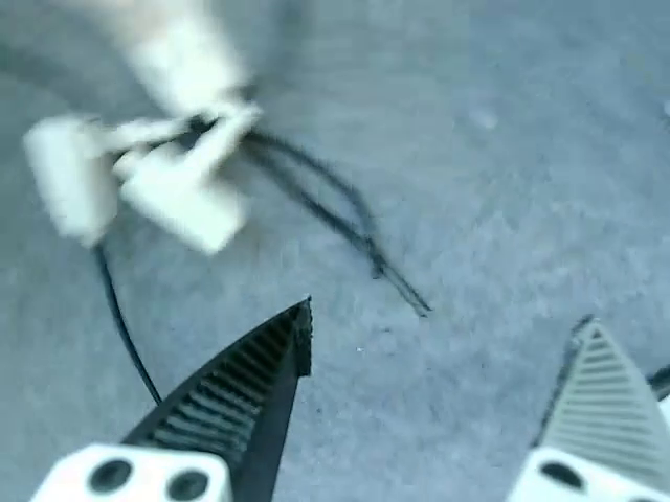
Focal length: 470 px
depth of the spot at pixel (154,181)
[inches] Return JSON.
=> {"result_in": 7.9}
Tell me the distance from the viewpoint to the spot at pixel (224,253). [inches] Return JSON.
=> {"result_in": 9.9}
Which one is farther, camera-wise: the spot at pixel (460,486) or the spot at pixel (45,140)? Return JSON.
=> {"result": "spot at pixel (460,486)"}
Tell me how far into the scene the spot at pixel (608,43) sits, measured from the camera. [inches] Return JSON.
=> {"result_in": 7.5}
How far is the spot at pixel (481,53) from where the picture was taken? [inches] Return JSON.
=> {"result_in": 7.8}
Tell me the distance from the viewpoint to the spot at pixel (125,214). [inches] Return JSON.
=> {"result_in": 9.8}
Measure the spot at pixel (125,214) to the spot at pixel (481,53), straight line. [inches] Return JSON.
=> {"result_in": 7.5}
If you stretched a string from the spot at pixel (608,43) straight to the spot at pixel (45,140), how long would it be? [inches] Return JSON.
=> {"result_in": 9.4}
